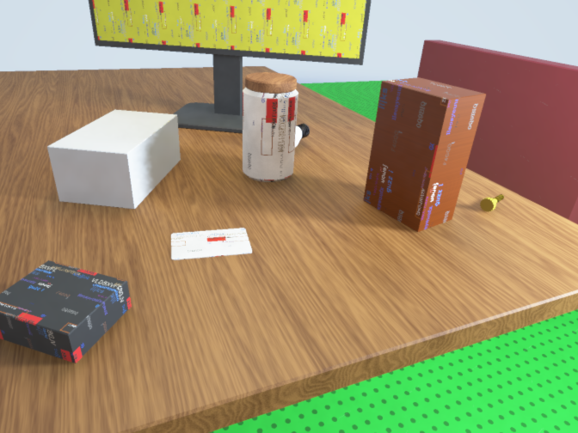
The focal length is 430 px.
1. Is the box at pixel (115, 158) set back farther from the camera than the jar at pixel (269, 125)?
No
2. Tell me the distance from the viewpoint to the monitor at pixel (234, 39).
0.823 m
3. Quick check: how far is the jar at pixel (269, 125) from the card at pixel (209, 244)?
0.201 m
4. How far is the point at (423, 57) from where the picture was taken?
1.971 m
5. At what distance from the camera does the point at (144, 27) appear?
0.833 m
6. Guess how far the card at pixel (209, 244) is from the lens.
0.476 m
7. Which is the far one, the point at (292, 100) or the point at (122, 98)?
The point at (122, 98)
